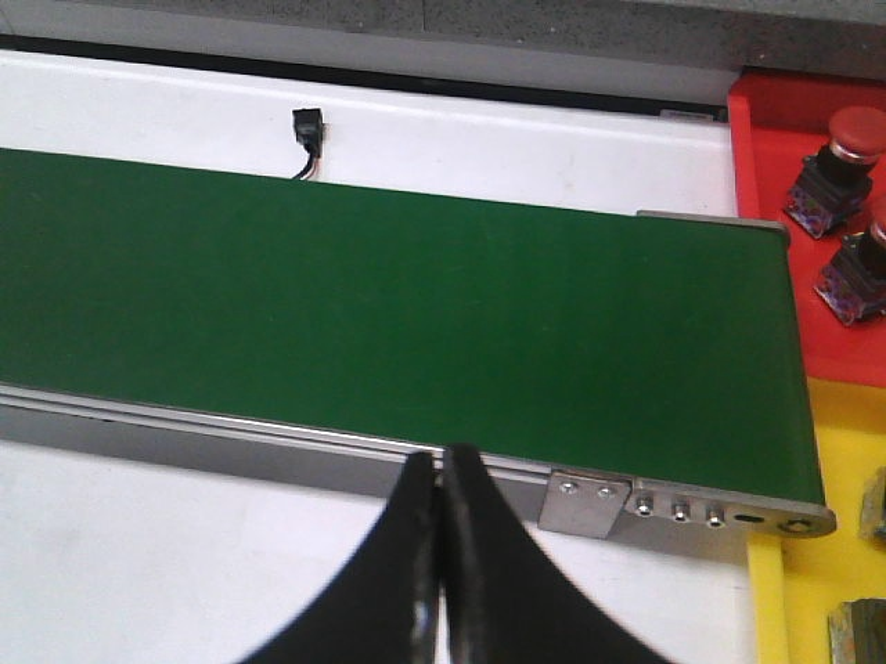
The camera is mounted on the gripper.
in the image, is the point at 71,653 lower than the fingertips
yes

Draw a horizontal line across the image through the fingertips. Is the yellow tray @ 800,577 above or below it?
below

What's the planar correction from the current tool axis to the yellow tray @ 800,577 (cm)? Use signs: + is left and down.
(-16.5, +15.7)

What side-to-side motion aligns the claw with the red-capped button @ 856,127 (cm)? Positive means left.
-23.0

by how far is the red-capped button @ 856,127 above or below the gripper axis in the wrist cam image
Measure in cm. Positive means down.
-3.4

